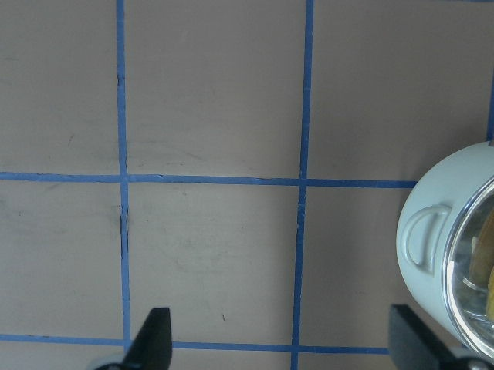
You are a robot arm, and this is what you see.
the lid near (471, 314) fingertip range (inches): 12
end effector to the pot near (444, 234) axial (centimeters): 18
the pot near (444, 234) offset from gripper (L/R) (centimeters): right by 18
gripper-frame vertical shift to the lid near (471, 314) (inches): down by 4
